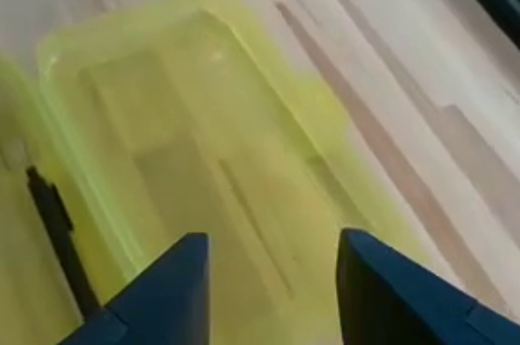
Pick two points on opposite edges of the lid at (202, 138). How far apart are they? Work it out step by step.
Physical size ≈ 23.3 cm
Edge pixels: (126, 10), (321, 338)
Apparent size = √((321 - 126)² + (338 - 10)²) = 382 px
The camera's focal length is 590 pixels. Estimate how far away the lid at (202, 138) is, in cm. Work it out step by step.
Distance = focal length · physical size / apparent size = 590 · 23.3 / 382 = 36.0 cm
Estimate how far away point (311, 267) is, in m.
0.315
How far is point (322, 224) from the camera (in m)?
0.327
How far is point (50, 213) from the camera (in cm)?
31.0
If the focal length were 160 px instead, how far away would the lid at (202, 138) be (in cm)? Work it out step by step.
Distance = focal length · physical size / apparent size = 160 · 23.3 / 382 = 9.8 cm
